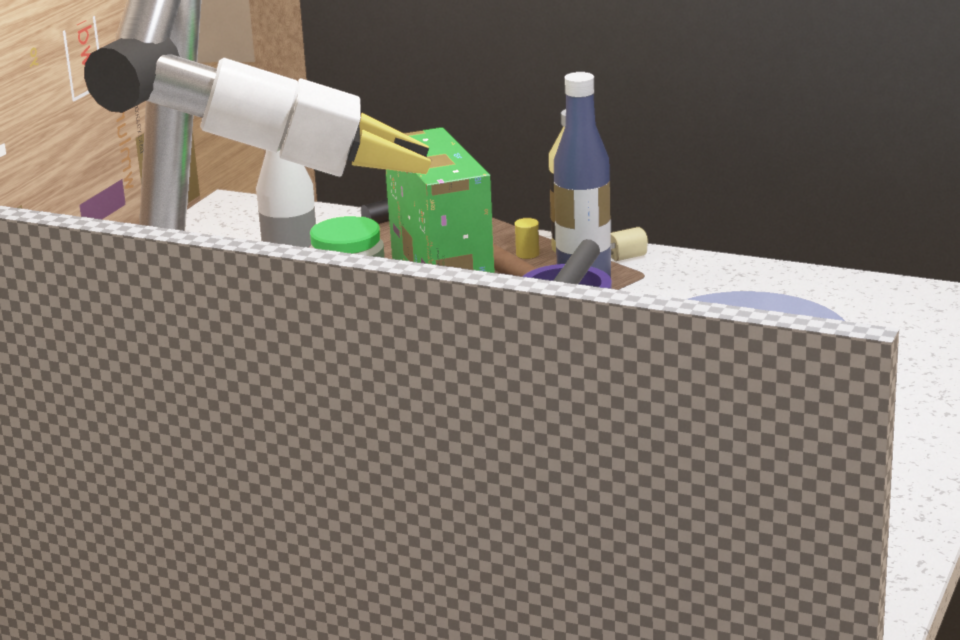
nearest pick (the charger seen at column 628, row 244, pixel column 399, row 134) = pixel column 399, row 134
distance the cylinder seen at column 527, row 238 to pixel column 462, row 204 (feet) = 1
the cylinder seen at column 527, row 238 depth value (feet) = 7
closer to camera (pixel column 322, row 414 vs pixel column 331, row 224) = pixel column 322, row 414
